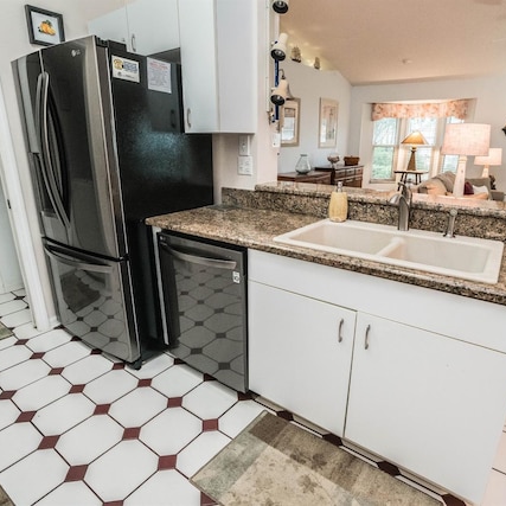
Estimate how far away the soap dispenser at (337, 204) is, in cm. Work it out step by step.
Edge pixels: (339, 181), (337, 222)
Real size ≈ 20.7 cm
Size in the image = sqrt((339 - 337)^2 + (222 - 181)^2) = 41 px
Focal length ≈ 350 px
Depth = focal length * real size / size in the image = 350 * 20.7 / 41 = 176.7 cm
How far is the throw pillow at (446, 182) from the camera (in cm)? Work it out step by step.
Edge pixels: (434, 176), (452, 192)
Real size ≈ 32.1 cm
Size in the image = sqrt((452 - 434)^2 + (192 - 176)^2) = 24 px
Depth = focal length * real size / size in the image = 350 * 32.1 / 24 = 468.1 cm
